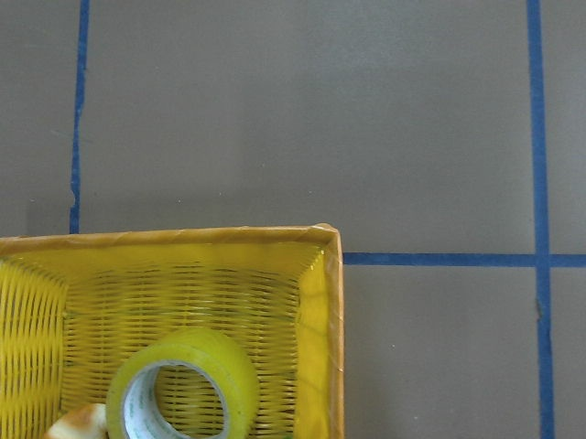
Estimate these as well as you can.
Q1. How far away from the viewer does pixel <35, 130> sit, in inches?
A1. 16.1 inches

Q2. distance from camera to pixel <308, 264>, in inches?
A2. 12.7 inches

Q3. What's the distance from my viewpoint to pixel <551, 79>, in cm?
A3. 33.8 centimetres

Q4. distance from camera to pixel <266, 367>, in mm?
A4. 351 millimetres

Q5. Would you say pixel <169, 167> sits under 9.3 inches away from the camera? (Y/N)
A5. N

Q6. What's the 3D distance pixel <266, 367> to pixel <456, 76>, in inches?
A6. 11.3 inches

